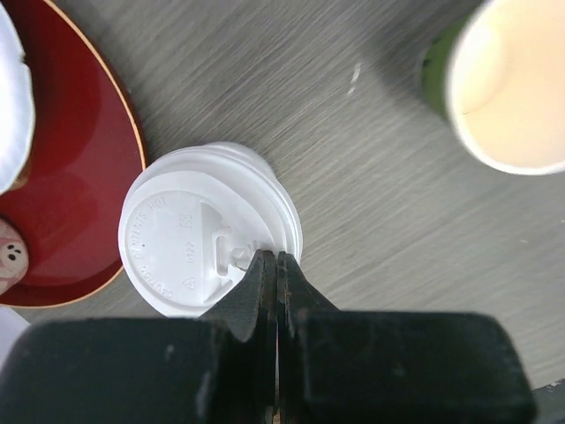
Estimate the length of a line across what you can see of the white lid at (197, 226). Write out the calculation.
True size ≈ 8.4 cm
Endpoints: (124, 267), (277, 182)
Size in the image = √((277 - 124)² + (267 - 182)²) = 175 px
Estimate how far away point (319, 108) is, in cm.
26.7
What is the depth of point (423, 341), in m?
0.032
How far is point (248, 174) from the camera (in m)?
0.150
